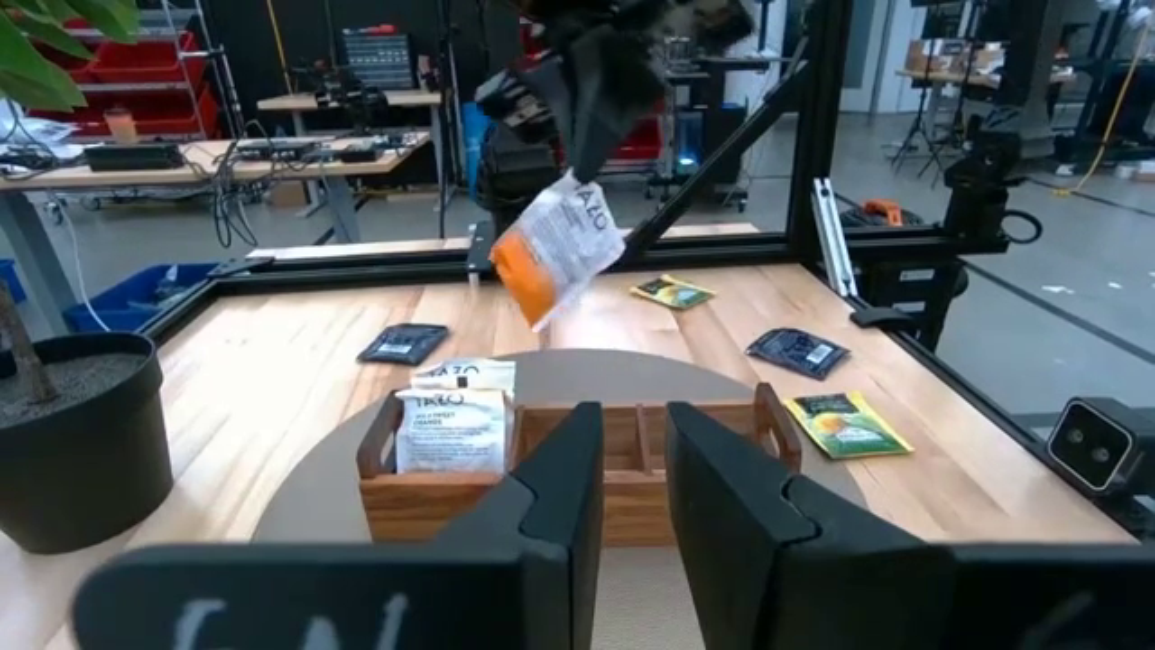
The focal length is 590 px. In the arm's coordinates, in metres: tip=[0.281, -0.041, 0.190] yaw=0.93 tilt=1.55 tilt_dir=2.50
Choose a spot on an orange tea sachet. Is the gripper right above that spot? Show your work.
Orange tea sachet: at (554, 248)
Where the gripper would land: below the picture
Gap right in the picture ≈ -0.026 m
Gap up in the picture ≈ 0.217 m
Picture right, in the arm's axes = (cos(yaw), sin(yaw)) = (cos(0.93), sin(0.93)) = (0.598, 0.802)
Picture up, in the arm's axes = (-sin(yaw), cos(yaw)) = (-0.802, 0.598)
Move = gap right * picture right + gap up * picture up = -0.026 * (0.598, 0.802) + 0.217 * (-0.802, 0.598) = (-0.190, 0.109) m
Goal = tip + move = (0.281, -0.041) + (-0.190, 0.109) = (0.091, 0.068) m
Distance to move = sqrt((-0.190)^2 + 0.109^2) = 0.219 m
Lined up (within 0.02 m)? 0.219 >= 0.02, so no
